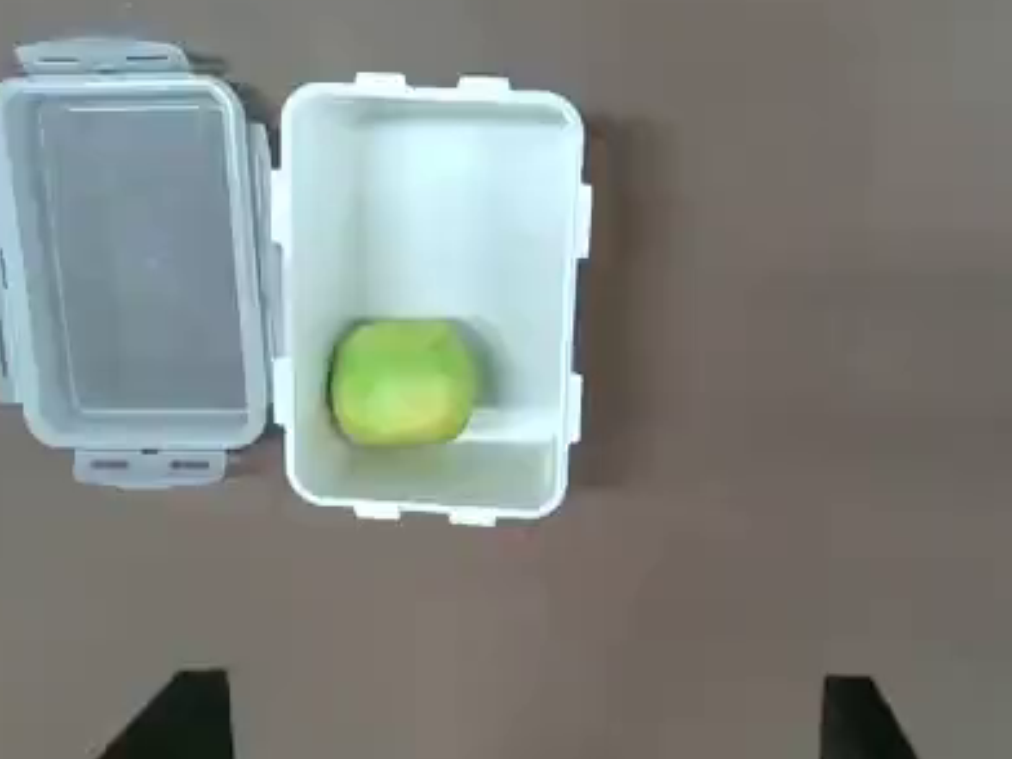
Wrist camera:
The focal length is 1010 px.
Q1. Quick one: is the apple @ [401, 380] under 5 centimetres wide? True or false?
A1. False.

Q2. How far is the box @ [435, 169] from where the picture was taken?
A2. About 59.1 centimetres.

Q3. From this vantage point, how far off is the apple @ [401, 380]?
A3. About 53.8 centimetres.

